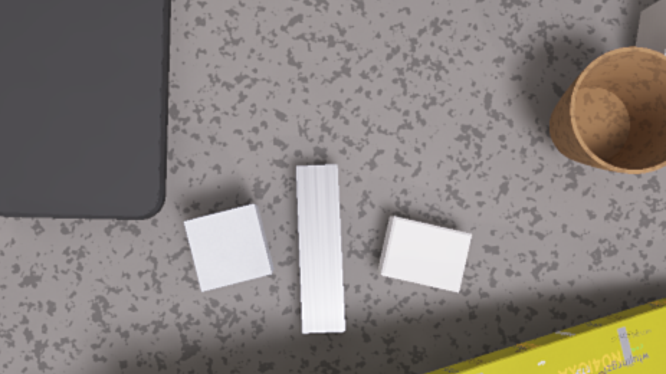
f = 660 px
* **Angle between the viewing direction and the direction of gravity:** 5°
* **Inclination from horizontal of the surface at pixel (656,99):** 79°
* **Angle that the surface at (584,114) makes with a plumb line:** 90°
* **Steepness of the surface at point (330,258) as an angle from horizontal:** 0°
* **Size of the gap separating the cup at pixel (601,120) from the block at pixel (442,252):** 49 mm
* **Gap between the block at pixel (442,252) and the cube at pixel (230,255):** 43 mm
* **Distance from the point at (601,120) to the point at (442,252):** 86 mm
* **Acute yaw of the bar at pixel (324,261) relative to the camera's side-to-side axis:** 88°
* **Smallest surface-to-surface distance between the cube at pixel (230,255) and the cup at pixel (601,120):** 118 mm
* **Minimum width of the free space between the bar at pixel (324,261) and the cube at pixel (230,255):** 11 mm
